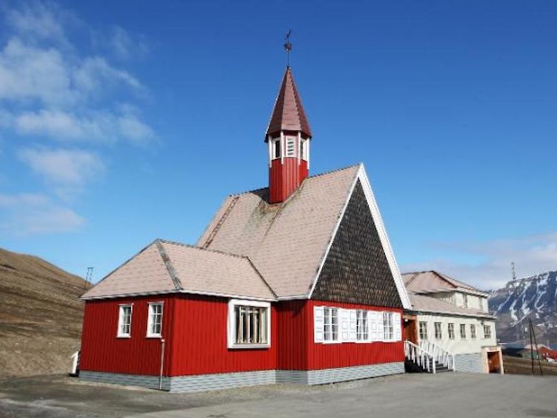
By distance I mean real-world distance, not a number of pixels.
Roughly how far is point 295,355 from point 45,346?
18.2 m

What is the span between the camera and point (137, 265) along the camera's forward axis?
2163 centimetres

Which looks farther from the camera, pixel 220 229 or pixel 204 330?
pixel 220 229

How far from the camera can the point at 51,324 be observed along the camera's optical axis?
4152 centimetres

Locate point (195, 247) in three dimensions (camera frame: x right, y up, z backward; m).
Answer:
(-3.84, -1.78, -23.04)

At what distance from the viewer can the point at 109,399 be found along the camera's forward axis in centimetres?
1566

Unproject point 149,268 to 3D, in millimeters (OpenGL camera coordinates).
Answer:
(-5347, -2489, -20788)

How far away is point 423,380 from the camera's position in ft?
76.5

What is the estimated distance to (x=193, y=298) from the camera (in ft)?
63.1

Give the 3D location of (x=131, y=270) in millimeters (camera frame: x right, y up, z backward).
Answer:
(-6338, -2644, -21637)

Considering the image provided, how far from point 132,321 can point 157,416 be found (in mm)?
8023

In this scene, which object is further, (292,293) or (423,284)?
(423,284)

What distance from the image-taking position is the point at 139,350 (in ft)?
63.7

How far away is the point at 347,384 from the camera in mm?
21744

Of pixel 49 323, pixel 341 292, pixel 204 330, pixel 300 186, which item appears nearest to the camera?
pixel 204 330

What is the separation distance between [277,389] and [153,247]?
26.2 ft

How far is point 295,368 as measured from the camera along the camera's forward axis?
21255 millimetres

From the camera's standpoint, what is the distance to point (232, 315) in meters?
20.5

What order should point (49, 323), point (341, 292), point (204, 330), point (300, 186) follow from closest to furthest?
point (204, 330) → point (341, 292) → point (300, 186) → point (49, 323)

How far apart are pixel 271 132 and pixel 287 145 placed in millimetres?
1489

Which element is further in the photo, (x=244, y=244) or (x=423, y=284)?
(x=423, y=284)

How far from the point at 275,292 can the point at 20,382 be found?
10707 mm

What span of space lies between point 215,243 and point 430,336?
1626 cm
